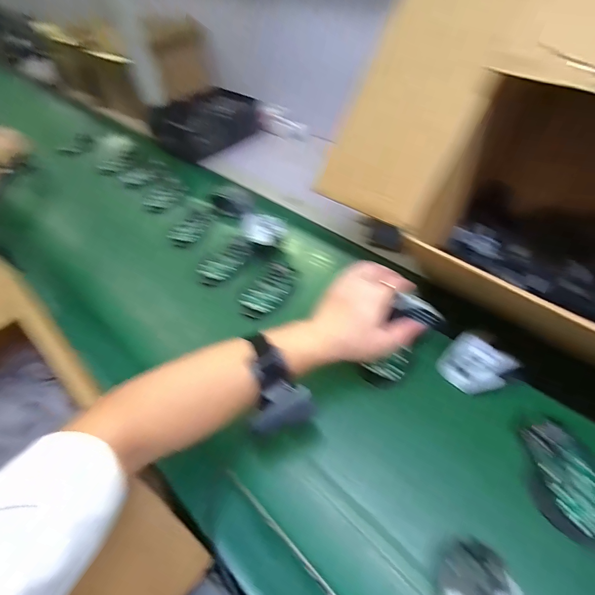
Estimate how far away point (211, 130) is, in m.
0.846
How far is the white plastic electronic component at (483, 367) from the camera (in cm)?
43.5
